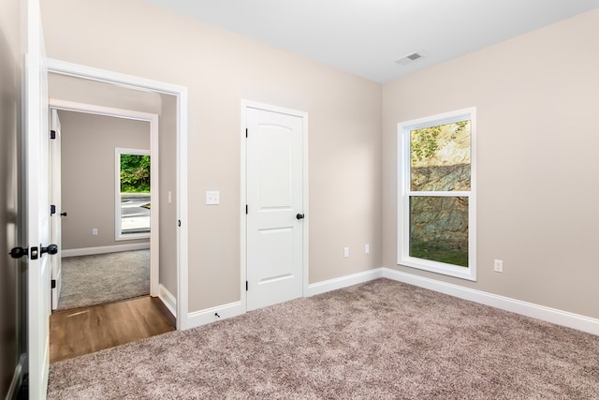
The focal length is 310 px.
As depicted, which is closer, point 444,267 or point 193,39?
point 193,39

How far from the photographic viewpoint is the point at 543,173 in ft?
9.20

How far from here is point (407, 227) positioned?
4.02 meters

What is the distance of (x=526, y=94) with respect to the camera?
9.53 feet

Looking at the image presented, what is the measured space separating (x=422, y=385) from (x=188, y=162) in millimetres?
2361

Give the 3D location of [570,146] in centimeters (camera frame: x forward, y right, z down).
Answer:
(266, 234, -46)

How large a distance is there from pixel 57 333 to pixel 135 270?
85.3 inches

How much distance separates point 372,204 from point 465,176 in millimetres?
1149

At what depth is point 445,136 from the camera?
364cm

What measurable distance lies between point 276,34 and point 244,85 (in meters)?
0.56

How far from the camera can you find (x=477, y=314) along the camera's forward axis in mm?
2934

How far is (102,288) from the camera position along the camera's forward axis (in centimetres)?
379

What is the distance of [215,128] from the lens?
9.14 ft

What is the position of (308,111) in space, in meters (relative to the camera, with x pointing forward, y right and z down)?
(3.45, 0.10, -1.00)

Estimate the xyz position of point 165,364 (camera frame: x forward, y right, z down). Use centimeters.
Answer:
(210, -92, 112)

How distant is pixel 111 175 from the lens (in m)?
6.03

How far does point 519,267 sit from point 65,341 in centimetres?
407

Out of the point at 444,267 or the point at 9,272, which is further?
the point at 444,267

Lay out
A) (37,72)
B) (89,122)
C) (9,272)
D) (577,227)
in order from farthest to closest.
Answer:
(89,122) → (577,227) → (9,272) → (37,72)

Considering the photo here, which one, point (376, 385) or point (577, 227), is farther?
point (577, 227)

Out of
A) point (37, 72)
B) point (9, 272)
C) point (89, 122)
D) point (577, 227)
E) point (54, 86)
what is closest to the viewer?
point (37, 72)

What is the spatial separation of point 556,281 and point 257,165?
9.64 feet

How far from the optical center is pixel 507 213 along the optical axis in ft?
10.0
